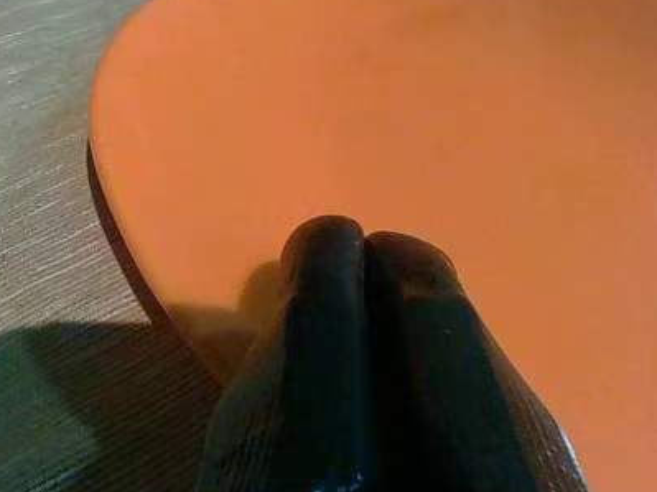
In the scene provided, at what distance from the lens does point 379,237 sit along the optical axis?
0.095 m

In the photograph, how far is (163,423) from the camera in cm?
10.8

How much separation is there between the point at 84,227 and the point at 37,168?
23 millimetres

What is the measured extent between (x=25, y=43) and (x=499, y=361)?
164mm

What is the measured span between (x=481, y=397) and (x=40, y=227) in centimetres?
10.3

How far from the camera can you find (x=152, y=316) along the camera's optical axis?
0.402ft

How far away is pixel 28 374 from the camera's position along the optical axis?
113mm

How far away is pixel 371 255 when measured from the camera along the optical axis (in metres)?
0.092

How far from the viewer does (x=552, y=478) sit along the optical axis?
6.2cm

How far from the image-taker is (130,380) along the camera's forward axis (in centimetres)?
11.3

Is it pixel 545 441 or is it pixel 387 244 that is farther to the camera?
pixel 387 244

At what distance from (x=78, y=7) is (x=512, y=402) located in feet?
0.590

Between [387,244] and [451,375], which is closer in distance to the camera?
[451,375]

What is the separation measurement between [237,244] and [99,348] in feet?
0.105

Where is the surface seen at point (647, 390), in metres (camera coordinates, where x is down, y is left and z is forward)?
(0.024, -0.052, 0.112)

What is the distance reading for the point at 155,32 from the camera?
0.563 feet

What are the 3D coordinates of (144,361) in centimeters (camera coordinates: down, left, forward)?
(2.0, 3.2, 11.6)

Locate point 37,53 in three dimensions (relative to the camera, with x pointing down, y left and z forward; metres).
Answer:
(-0.053, 0.080, 0.177)

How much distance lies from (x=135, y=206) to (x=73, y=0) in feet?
0.324

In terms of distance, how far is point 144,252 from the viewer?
0.127m
